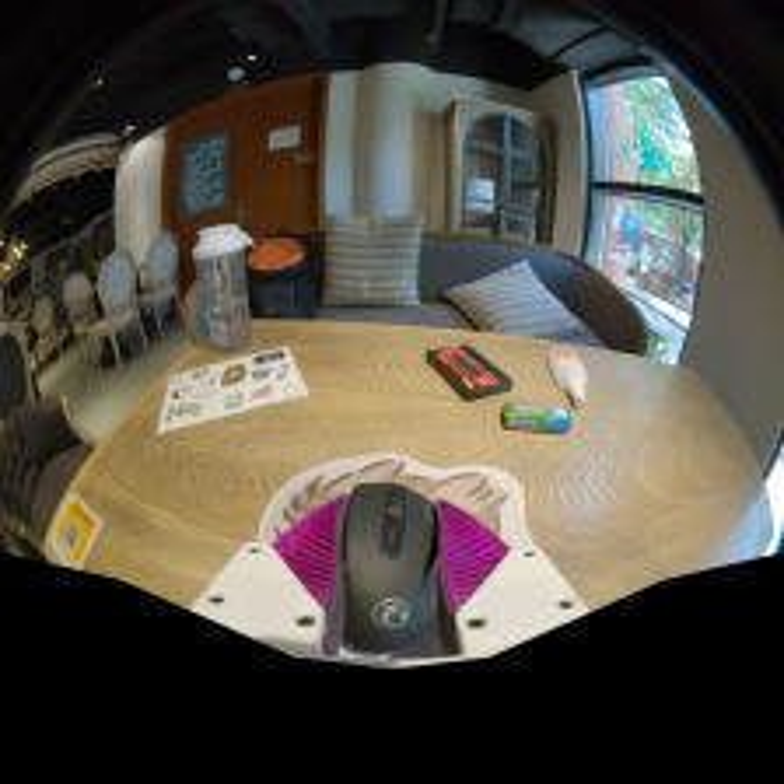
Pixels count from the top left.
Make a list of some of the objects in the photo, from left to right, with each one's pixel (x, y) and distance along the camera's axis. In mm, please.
- white chair: [162, 257], 2099 mm
- white chair: [197, 323], 1016 mm
- clear water bottle: [218, 257], 383 mm
- white sticker sheet: [257, 379], 416 mm
- black bag: [281, 274], 1088 mm
- striped pillow: [369, 260], 1231 mm
- black and red box: [463, 369], 421 mm
- wooden glass cabinet: [502, 162], 1650 mm
- striped pillow: [512, 299], 1135 mm
- green battery-shaped tube: [516, 414], 334 mm
- white plastic bottle: [568, 372], 412 mm

